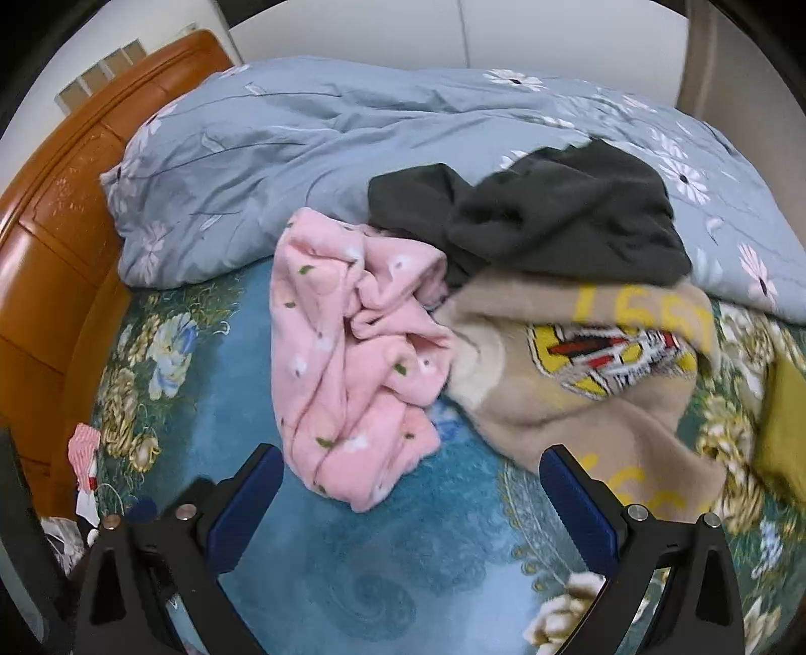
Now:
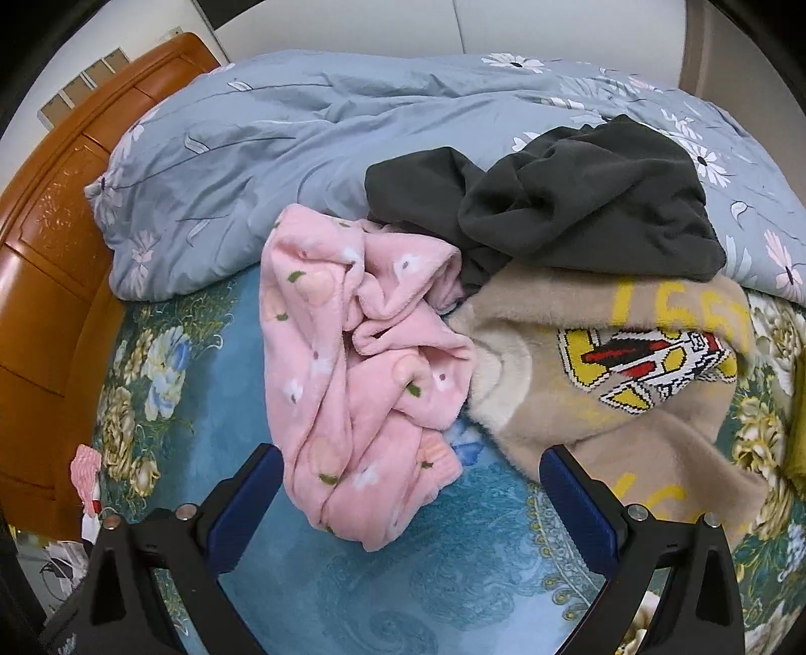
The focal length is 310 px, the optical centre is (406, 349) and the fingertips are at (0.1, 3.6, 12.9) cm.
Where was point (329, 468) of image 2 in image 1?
[325, 433]
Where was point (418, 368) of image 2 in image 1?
[406, 351]
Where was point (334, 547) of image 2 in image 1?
[323, 511]
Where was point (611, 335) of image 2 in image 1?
[574, 330]
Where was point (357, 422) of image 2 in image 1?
[352, 395]
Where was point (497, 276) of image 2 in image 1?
[477, 278]
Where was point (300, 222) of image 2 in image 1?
[311, 223]
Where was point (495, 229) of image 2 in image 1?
[476, 237]
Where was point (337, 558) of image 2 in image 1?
[325, 522]
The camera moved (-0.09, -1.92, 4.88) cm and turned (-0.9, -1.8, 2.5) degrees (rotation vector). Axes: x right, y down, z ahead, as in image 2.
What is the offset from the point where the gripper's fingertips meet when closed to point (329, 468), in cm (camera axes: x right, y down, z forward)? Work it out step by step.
In image 1: (325, 433)
Lens distortion: too large to triangulate
Depth ≈ 25.1 cm
Right of the camera ≈ -6.7 cm
Down from the camera ≈ 10.4 cm
From the fingertips = (right, down, depth) - fingertips = (-6.7, 10.4, 25.1) - (0.1, 3.6, 12.9) = (-6.8, 6.8, 12.2) cm
Between the fingers? no
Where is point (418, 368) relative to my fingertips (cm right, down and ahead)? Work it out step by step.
In image 1: (406, 351)
Lens distortion: small
With the camera's turn undone = (406, 351) rotated by (0.9, 1.8, -2.5) degrees = (416, 346)
Parallax in y = 346 - 368 = -22 px
Pixels from centre = 346 - 349 = -3 px
Depth = (focal length · move down - pixels from centre · move ahead) / parallax = (310 · (-1.92) - (-3) · 4.88) / (-22) = (-595.2 - (-14.64)) / (-22) = -580.56 / (-22) = 26.4 cm
Right of the camera = (x - centre x) · depth / focal length = (418 - 406) · 26.4 / 310 = 1.0 cm
Down from the camera = (y - centre y) · depth / focal length = (368 - 349) · 26.4 / 310 = 1.6 cm
From the fingertips = (right, down, depth) - fingertips = (1.0, 1.6, 26.4) - (0.1, 3.6, 12.9) = (0.9, -2.0, 13.5) cm
Between the fingers? no
